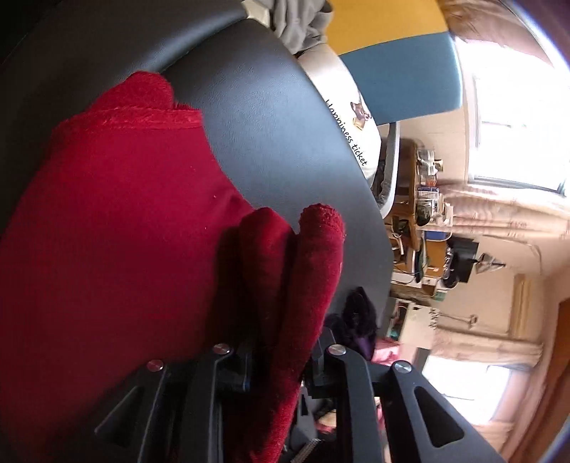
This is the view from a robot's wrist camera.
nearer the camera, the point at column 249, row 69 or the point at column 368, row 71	the point at column 249, row 69
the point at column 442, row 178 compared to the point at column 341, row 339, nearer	the point at column 341, row 339
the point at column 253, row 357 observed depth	3.1 inches
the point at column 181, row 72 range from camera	5.4 inches
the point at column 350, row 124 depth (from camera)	21.6 inches
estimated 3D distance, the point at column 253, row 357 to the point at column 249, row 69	10.9 inches
